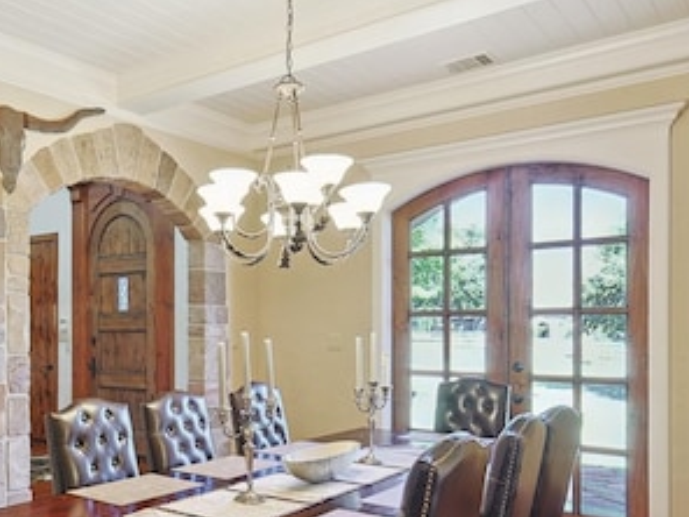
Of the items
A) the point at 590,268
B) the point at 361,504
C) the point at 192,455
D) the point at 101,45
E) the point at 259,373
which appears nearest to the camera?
the point at 361,504

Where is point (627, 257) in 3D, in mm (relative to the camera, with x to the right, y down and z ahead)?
(1475, 24, 4260)

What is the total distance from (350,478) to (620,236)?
2384mm

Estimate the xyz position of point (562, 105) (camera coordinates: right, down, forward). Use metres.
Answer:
(1.14, -0.81, 4.38)

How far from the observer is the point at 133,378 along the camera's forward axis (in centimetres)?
547

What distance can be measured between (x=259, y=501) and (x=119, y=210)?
4.01m

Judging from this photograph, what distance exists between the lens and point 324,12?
337 cm

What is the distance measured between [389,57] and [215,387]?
237cm

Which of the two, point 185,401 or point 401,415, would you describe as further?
point 401,415

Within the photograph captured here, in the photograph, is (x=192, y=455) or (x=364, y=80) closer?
(x=192, y=455)

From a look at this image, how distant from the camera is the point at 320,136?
503 centimetres

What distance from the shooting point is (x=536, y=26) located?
384 cm

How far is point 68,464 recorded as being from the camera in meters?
2.41

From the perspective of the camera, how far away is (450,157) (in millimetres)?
4623

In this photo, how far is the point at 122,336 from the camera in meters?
5.60

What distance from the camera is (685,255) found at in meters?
4.01

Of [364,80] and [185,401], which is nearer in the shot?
[185,401]

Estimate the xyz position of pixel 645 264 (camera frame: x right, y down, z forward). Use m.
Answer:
(1.54, 0.06, 4.19)

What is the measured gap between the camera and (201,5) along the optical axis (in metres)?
3.29

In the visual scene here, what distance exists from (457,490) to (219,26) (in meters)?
2.59

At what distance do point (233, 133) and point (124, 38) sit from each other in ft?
5.17

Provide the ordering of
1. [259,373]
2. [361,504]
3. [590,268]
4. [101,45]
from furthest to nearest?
[259,373], [590,268], [101,45], [361,504]

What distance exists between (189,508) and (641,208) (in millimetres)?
3101
